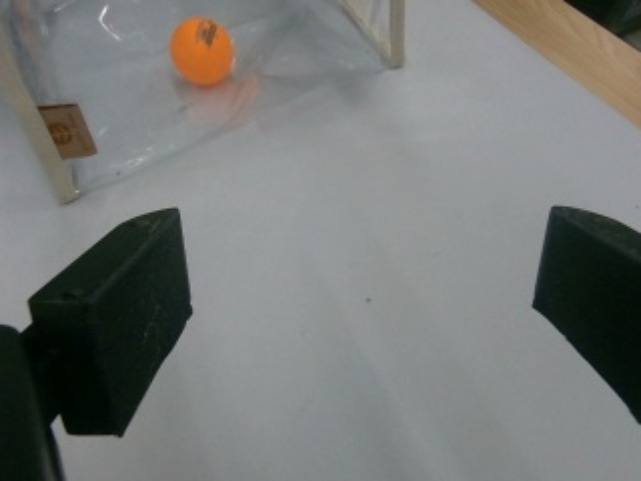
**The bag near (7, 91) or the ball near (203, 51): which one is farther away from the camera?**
ball

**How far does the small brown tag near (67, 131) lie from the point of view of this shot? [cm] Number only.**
22.0

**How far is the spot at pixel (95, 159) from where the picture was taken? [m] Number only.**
0.264

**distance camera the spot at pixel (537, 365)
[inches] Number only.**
7.7

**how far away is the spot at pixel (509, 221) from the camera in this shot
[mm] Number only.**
237

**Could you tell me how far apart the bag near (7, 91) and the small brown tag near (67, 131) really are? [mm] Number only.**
30

